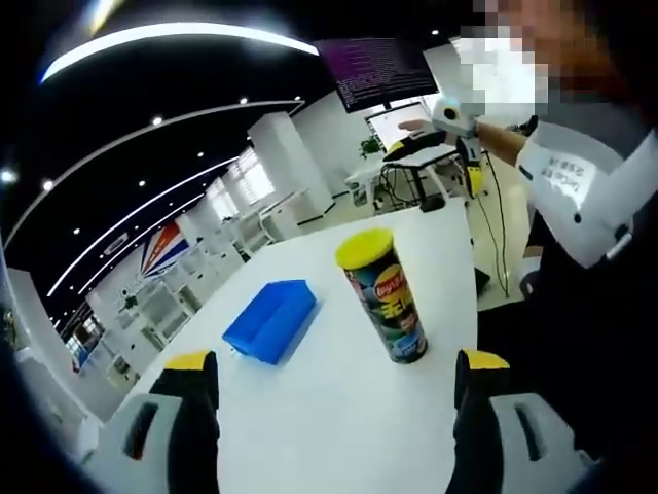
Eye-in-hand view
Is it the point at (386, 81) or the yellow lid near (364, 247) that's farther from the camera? The point at (386, 81) is further away.
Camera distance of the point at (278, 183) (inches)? Roughly 184.7 in.
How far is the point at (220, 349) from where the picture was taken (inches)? Its depth is about 22.2 in.
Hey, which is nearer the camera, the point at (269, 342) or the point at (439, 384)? Closer: the point at (439, 384)
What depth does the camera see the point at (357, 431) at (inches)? 9.0 in or so.
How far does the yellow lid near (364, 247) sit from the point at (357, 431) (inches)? 10.3 in
